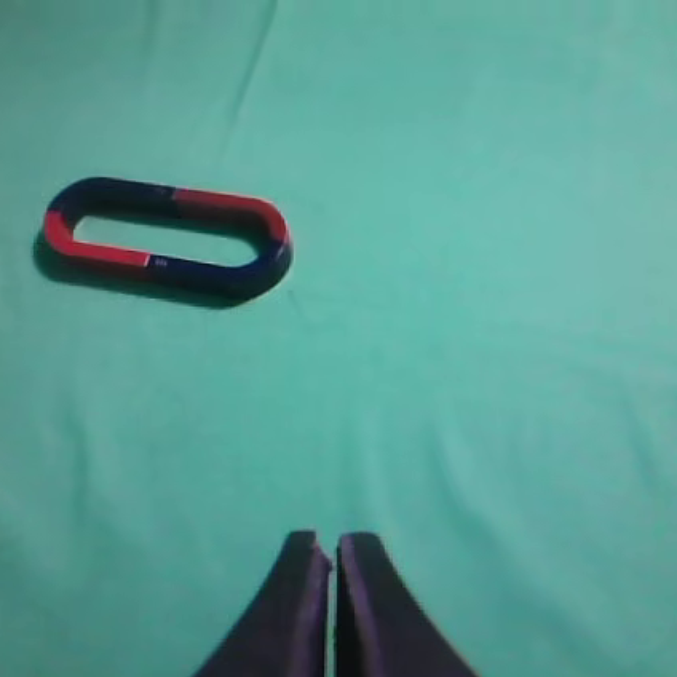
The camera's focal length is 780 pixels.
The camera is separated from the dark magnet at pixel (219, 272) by 18 inches.
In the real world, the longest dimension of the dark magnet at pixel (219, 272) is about 6 inches.
